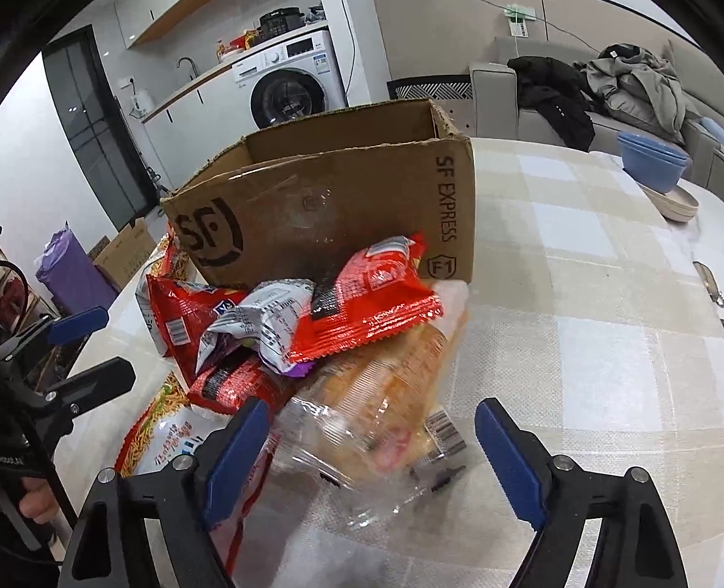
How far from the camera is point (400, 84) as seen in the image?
1732 mm

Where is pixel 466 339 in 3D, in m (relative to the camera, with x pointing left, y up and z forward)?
(-0.068, -0.029, 0.185)

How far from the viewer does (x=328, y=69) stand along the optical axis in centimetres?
138.9

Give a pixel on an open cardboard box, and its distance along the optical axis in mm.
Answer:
(334, 215), 170 mm

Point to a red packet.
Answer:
(368, 303)

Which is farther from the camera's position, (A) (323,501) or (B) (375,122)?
(B) (375,122)

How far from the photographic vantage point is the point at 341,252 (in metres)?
0.191

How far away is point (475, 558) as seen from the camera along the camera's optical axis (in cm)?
9.4

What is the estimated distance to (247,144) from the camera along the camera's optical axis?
0.294 metres

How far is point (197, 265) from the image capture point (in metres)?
0.220

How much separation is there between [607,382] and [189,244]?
1.024 ft

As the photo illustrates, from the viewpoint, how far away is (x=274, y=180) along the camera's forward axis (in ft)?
0.519

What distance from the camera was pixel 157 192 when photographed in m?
2.378

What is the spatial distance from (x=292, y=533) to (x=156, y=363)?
0.211 meters

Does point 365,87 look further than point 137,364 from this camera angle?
Yes

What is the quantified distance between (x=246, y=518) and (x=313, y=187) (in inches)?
7.63

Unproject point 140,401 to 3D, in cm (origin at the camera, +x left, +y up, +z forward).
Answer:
(20.8, -9.3, 20.9)

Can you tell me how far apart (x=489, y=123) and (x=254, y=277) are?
1447 millimetres

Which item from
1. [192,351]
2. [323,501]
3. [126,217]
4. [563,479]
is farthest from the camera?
[126,217]
